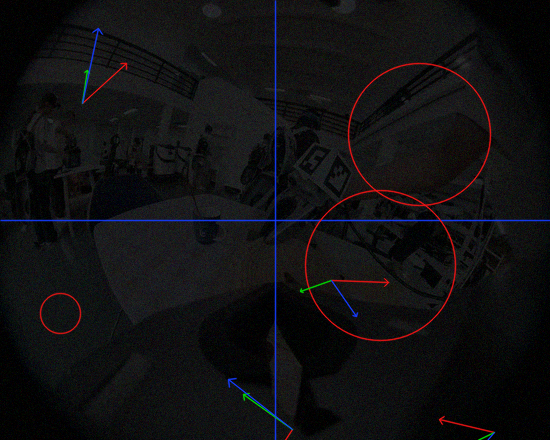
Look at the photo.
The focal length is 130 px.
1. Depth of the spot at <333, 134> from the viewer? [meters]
4.04 meters
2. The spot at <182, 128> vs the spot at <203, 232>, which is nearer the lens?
the spot at <203, 232>
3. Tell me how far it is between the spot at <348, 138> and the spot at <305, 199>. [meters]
5.48 meters
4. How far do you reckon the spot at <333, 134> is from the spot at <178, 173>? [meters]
5.45 meters
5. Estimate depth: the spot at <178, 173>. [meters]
3.36 meters
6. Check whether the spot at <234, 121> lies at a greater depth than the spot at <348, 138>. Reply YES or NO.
NO
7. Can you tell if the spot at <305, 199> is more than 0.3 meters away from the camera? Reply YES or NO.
NO
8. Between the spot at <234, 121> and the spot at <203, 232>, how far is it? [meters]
4.03 meters
